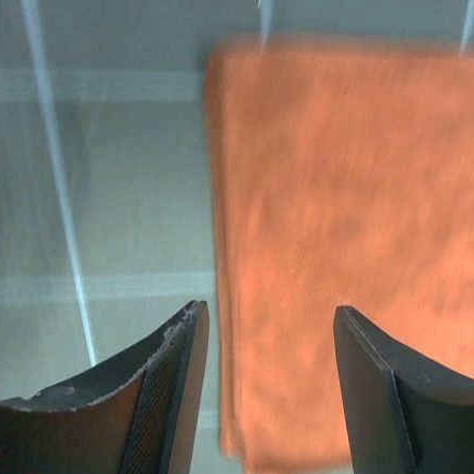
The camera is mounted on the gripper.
The gripper tips — how far from the rust-brown towel @ (x=435, y=192)? 14.5 cm
